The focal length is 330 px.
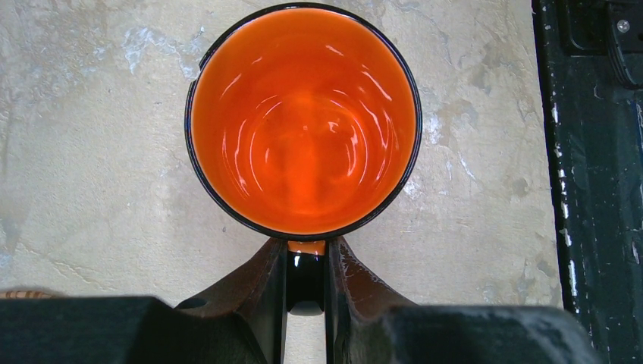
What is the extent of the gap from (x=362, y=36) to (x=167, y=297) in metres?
0.18

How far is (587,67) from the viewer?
0.782 feet

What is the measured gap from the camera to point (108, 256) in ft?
0.64

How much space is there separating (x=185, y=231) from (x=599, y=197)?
282mm

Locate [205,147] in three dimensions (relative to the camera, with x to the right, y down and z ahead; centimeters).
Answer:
(-4.5, -1.4, 12.2)

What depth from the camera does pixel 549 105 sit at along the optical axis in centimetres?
23.6

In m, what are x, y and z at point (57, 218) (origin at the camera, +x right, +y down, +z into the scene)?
(-0.163, 0.020, 0.196)

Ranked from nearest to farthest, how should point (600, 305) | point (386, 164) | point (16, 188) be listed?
point (386, 164)
point (16, 188)
point (600, 305)

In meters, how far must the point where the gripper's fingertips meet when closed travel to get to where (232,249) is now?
0.08

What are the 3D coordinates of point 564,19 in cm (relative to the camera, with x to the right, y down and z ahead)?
(17.7, -12.3, 23.9)

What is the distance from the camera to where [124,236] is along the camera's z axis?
198 mm

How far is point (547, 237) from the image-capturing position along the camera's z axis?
224 millimetres

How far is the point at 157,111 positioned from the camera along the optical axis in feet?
0.69

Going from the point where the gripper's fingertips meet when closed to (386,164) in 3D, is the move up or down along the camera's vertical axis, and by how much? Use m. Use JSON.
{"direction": "up", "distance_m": 0.034}

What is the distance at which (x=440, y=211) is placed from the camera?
219mm

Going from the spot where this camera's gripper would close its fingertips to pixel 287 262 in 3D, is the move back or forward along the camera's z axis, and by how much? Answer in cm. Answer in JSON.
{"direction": "back", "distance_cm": 3.9}

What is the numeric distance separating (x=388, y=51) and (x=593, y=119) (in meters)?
0.20

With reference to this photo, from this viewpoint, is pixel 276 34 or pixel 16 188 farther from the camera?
pixel 16 188

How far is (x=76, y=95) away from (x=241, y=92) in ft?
0.47

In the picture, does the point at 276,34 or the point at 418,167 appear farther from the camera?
the point at 418,167

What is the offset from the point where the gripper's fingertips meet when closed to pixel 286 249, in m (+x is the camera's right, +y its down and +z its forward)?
(-0.006, -0.002, -0.031)

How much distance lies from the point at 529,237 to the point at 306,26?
0.20m

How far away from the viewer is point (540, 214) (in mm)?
225

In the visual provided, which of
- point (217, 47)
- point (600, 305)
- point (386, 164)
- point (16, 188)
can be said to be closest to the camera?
point (217, 47)

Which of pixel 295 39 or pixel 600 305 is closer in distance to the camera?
pixel 295 39

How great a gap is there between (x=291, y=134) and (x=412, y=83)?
0.198 ft

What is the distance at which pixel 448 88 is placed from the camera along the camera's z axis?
0.755ft
